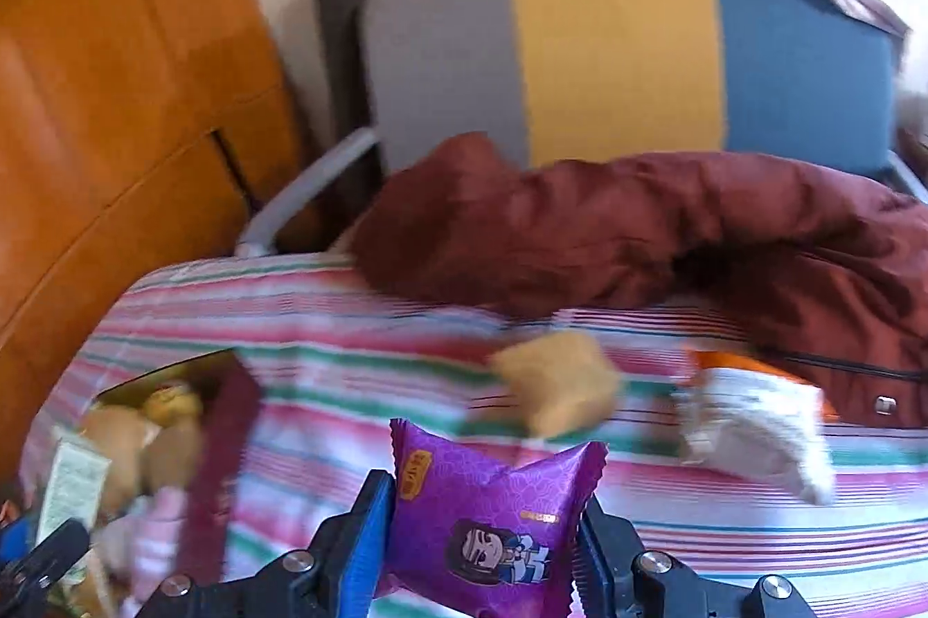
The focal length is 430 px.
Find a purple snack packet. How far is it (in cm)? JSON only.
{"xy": [487, 533], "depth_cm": 9.4}
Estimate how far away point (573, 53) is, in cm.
63.1
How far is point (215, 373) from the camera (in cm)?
35.5
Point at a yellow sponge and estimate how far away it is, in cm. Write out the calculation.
Position in the image: (559, 392)
Endpoints: (513, 407), (606, 355)
Span in the image = √((606 - 513)² + (407 - 355)²) = 107 px
Physical span ≈ 7.0 cm
Depth = focal length × physical span / span in the image = 430 × 7.0 / 107 = 28.1 cm
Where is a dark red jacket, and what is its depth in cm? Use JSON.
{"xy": [719, 229], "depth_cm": 27.1}
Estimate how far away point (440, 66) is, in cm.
76.3
